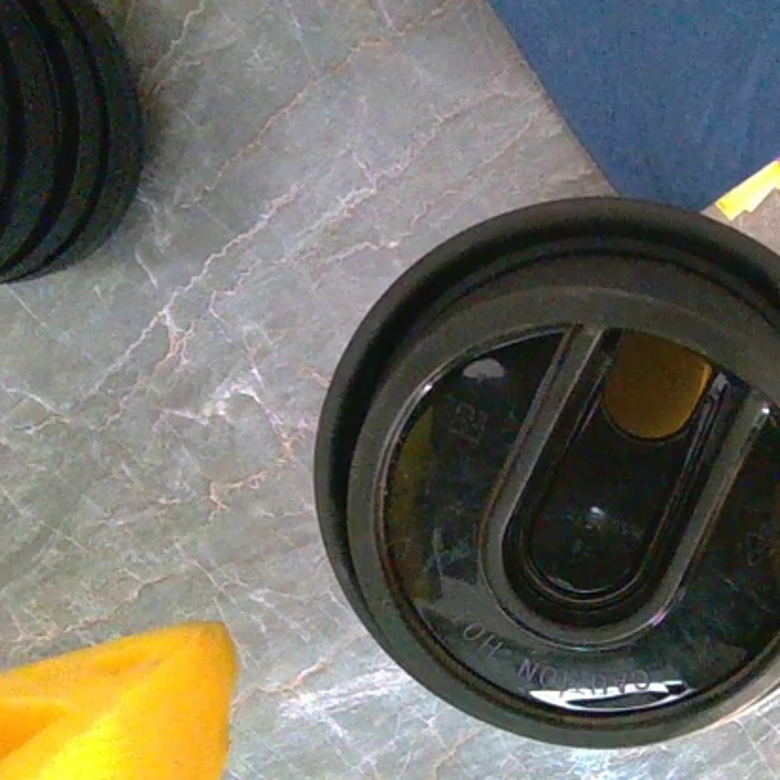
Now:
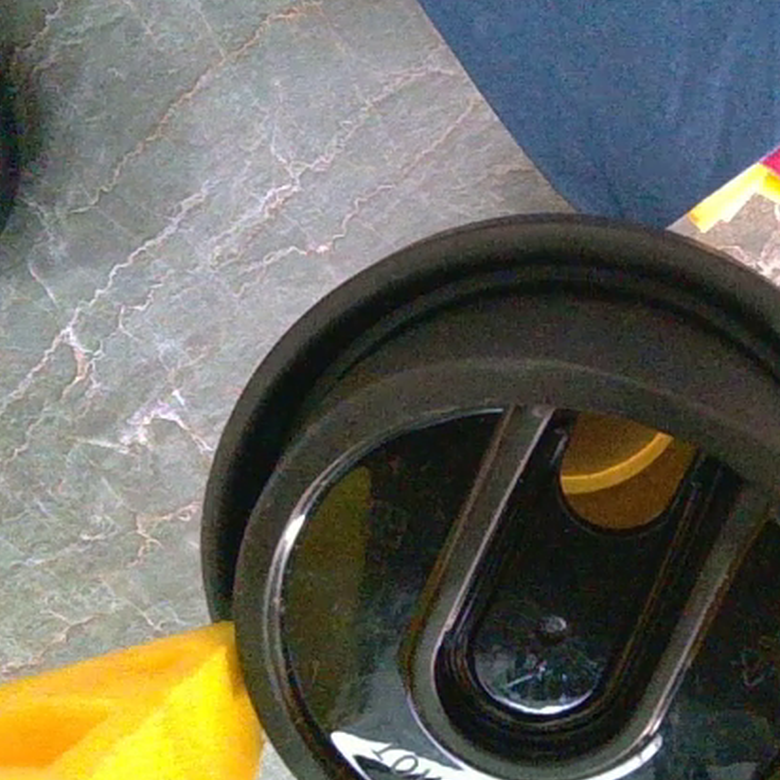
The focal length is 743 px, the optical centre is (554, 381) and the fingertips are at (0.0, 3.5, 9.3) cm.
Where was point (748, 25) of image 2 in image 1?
[771, 48]
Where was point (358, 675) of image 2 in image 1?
[440, 551]
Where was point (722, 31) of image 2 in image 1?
[750, 53]
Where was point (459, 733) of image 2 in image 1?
[518, 600]
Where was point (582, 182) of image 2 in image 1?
[631, 173]
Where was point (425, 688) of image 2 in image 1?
[493, 559]
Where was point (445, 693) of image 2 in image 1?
[509, 566]
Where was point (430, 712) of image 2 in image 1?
[497, 581]
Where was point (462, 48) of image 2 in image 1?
[538, 61]
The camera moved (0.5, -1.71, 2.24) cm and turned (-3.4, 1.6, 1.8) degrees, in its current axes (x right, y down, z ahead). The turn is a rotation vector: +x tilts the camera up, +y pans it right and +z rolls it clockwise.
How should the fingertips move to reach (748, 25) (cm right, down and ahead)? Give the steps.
In image 1: (771, 48)
Lens distortion: small
Corrected for the turn = (771, 48) rotated by (3.4, -1.6, -1.8) degrees = (743, -10)
Shift in y = -10 − 25 = -35 px
Pixels from centre = -10 − 381 = -391 px
Depth = (focal length × move down − pixels from centre × move ahead) ÷ shift = (743 × (-1.71) − (-391) × 2.24) ÷ (-35) = (-1270.53 − (-875.84)) ÷ (-35) = -394.69 ÷ (-35) = 11.3 cm
Right of the camera = (x − centre x) × depth ÷ focal length = (748 − 554) × 11.3 ÷ 743 = 3.0 cm
Down from the camera = (y − centre y) × depth ÷ focal length = (25 − 381) × 11.3 ÷ 743 = -5.4 cm
From the fingertips = (right, down, depth) − fingertips = (3.0, -5.4, 11.3) − (0.0, 3.5, 9.3) = (3.0, -8.9, 2.0) cm
Would closing now pinch that exact spot? no
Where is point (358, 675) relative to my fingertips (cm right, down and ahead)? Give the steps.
In image 1: (440, 551)
Lens distortion: small
Corrected for the turn = (440, 551) rotated by (3.4, -1.6, -1.8) degrees = (425, 510)
Shift in y = 510 − 675 = -165 px
Pixels from centre = 510 − 381 = 129 px
Depth = (focal length × move down − pixels from centre × move ahead) ÷ shift = (743 × (-1.71) − 129 × 2.24) ÷ (-165) = (-1270.53 − 288.96) ÷ (-165) = -1559.49 ÷ (-165) = 9.5 cm
Right of the camera = (x − centre x) × depth ÷ focal length = (358 − 554) × 9.5 ÷ 743 = -2.5 cm
Down from the camera = (y − centre y) × depth ÷ focal length = (675 − 381) × 9.5 ÷ 743 = 3.8 cm
From the fingertips = (right, down, depth) − fingertips = (-2.5, 3.8, 9.5) − (0.0, 3.5, 9.3) = (-2.5, 0.3, 0.2) cm
Would closing now pinch that exact spot? maybe
